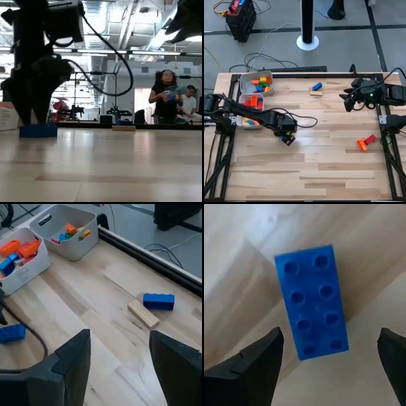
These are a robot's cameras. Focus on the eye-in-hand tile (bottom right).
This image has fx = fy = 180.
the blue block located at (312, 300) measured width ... 31 millimeters
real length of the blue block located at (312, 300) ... 61 millimeters
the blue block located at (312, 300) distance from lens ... 99 millimeters
